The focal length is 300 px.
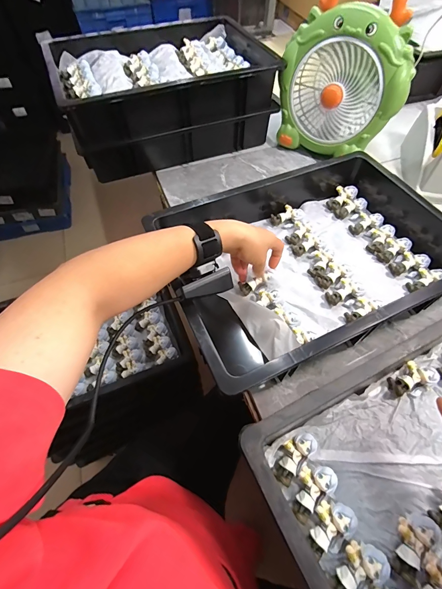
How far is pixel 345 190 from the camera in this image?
0.605 metres

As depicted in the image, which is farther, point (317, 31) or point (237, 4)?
point (237, 4)

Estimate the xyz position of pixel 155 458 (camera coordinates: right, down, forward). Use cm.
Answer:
(-12.0, 30.0, 54.6)

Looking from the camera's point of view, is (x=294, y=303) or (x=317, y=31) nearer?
(x=294, y=303)

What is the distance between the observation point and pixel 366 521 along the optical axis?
33.3 centimetres

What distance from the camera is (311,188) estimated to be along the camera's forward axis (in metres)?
0.644

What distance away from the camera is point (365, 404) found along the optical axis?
1.307 ft

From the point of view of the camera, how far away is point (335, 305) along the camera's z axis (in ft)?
1.594

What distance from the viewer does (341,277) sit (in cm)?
49.6

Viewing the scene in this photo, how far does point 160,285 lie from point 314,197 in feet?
1.462

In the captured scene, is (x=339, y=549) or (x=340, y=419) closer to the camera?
(x=339, y=549)

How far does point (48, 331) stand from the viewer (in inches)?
8.95

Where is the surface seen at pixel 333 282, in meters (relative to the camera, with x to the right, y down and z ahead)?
(0.186, -0.020, 0.496)

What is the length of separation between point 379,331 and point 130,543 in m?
0.424

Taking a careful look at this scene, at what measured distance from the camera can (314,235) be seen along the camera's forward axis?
542 millimetres

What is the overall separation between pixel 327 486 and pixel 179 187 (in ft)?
1.940

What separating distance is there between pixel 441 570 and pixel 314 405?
196mm

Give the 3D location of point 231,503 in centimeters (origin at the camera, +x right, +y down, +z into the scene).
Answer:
(1.9, 38.2, 54.7)

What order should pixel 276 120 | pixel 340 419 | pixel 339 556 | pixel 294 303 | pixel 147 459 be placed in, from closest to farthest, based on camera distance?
pixel 339 556 → pixel 340 419 → pixel 294 303 → pixel 147 459 → pixel 276 120

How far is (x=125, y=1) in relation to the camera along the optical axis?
2.087 meters

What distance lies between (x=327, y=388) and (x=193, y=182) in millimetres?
525

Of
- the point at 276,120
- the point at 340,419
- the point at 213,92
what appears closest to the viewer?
the point at 340,419

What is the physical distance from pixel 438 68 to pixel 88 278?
3.512 ft
